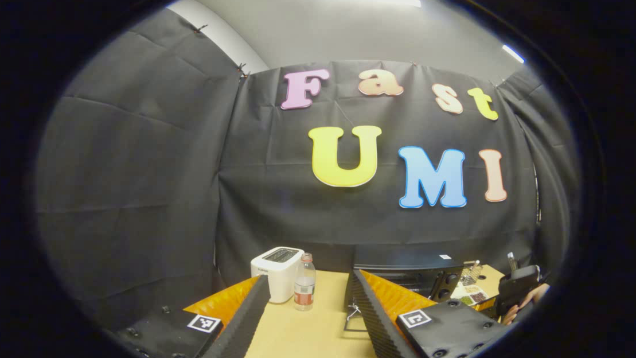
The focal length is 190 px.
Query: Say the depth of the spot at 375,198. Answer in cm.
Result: 81.7 cm.
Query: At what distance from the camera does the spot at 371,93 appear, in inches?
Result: 37.9 in.
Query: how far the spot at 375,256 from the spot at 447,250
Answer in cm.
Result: 30.4 cm.
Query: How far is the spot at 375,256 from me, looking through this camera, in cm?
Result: 52.8 cm.
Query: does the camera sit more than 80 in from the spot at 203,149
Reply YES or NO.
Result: NO.
